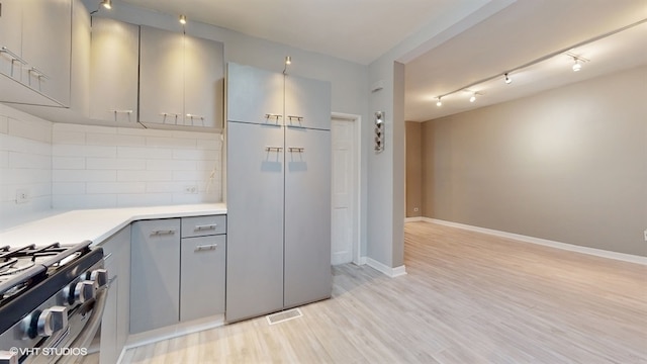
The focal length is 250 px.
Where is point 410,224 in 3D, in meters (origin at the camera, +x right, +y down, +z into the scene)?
(2.28, 1.12, 6.48)

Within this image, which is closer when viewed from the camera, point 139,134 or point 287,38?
point 139,134

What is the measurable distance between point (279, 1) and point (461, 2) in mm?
1599

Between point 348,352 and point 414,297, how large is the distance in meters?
1.10

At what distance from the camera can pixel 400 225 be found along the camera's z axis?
3113mm

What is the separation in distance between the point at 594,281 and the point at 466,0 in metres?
3.46

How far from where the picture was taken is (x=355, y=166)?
3449mm

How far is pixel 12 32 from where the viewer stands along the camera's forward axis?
1139 millimetres

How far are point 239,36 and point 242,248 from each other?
7.17ft

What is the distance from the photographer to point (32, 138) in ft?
5.88

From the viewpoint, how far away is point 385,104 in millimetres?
3152

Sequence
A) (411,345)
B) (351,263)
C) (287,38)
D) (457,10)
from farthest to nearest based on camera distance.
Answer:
(351,263), (287,38), (457,10), (411,345)

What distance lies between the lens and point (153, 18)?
228 cm

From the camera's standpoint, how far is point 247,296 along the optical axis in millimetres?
2098

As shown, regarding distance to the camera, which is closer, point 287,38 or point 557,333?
point 557,333

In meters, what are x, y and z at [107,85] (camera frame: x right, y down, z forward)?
(-1.64, -0.74, 1.89)

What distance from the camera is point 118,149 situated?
2.19m

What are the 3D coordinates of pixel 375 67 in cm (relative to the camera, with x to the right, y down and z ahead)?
(70, -154, 333)

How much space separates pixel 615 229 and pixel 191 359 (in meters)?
5.69

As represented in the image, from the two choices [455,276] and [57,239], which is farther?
[455,276]

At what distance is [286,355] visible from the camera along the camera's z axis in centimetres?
172

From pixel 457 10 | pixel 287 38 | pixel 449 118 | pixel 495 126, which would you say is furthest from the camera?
pixel 449 118

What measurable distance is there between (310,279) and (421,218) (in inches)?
216
